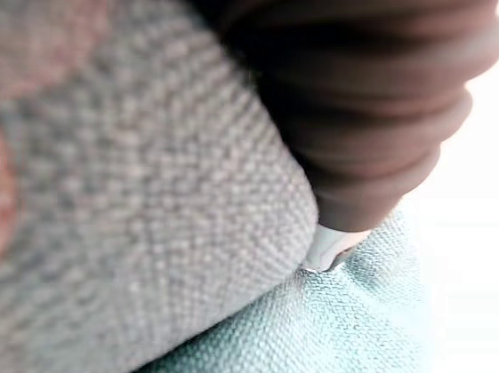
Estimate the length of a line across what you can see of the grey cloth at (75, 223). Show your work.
Actual size ~ 6.0 cm
Edges: (2, 98), (154, 358)
Size in pixels = sqrt((154 - 2)**2 + (358 - 98)**2) = 301 px
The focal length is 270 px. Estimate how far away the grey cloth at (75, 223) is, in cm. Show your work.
Depth = focal length * actual size / size in pixels = 270 * 6.0 / 301 = 5.4 cm
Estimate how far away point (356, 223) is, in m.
0.077
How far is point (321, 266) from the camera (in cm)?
8.8
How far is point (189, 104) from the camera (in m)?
0.051
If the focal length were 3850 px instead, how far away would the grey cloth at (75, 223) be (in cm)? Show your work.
Depth = focal length * actual size / size in pixels = 3850 * 6.0 / 301 = 76.7 cm
